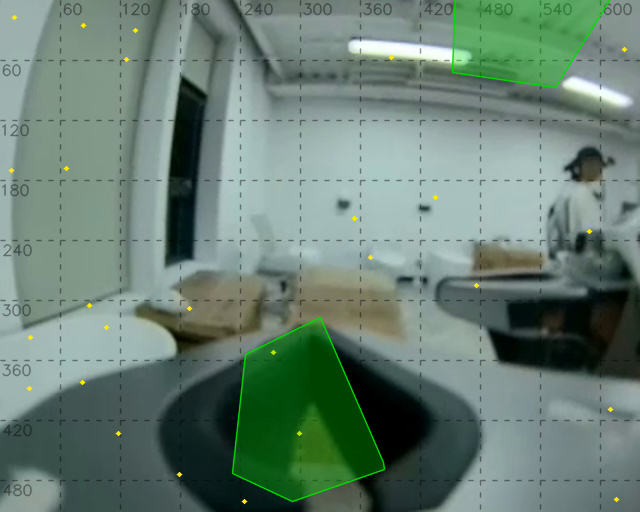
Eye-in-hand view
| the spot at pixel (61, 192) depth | 0.90 m |
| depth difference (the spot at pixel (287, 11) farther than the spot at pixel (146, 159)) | 0.35 m |
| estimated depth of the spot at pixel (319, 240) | 3.68 m |
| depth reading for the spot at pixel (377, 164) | 3.43 m |
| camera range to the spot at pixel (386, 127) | 3.31 m |
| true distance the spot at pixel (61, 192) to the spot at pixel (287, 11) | 2.18 m |
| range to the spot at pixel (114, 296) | 1.34 m |
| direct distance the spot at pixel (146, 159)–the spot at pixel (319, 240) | 2.60 m |
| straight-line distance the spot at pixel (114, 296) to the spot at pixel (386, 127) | 3.53 m |
